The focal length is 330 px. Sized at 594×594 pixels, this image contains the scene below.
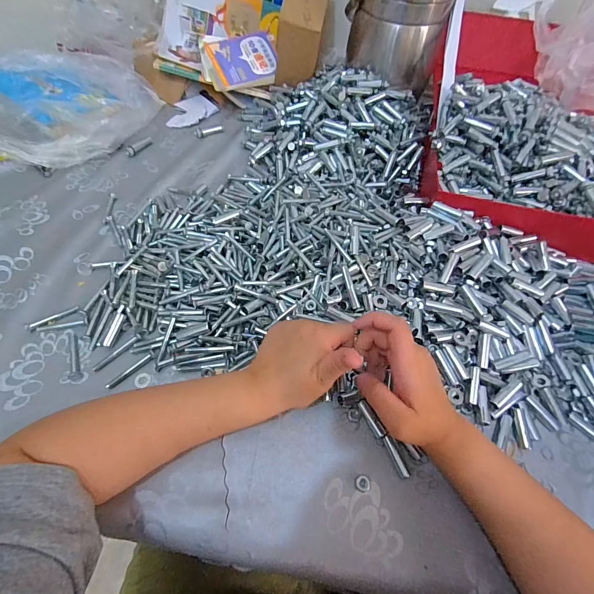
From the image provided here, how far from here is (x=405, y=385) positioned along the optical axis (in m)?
0.261

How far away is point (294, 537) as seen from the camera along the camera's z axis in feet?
0.931

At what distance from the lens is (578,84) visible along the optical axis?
467 mm

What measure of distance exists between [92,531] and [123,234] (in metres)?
0.346

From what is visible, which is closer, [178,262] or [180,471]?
[180,471]

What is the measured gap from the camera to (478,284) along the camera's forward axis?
1.253 feet

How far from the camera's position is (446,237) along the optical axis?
1.364 feet

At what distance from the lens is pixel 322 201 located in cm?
45.9

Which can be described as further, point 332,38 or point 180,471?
point 332,38

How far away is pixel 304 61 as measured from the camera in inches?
23.26

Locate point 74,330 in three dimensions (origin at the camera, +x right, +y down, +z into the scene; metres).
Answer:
(-0.256, 0.038, 0.375)

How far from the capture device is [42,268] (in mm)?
421

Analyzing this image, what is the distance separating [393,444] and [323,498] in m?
0.085

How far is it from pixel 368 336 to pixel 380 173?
346 millimetres

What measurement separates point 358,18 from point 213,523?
74.8cm

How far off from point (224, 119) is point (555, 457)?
71.0 centimetres

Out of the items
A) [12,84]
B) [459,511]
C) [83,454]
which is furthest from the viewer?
[12,84]

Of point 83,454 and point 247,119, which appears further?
point 247,119

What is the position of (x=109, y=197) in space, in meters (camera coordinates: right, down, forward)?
(-0.283, -0.150, 0.492)

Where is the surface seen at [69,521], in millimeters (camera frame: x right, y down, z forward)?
(-154, 152, 220)

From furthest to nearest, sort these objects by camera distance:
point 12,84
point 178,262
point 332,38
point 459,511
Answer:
1. point 332,38
2. point 12,84
3. point 178,262
4. point 459,511

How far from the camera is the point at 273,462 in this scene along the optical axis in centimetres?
31.5

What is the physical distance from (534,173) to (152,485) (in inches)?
23.06
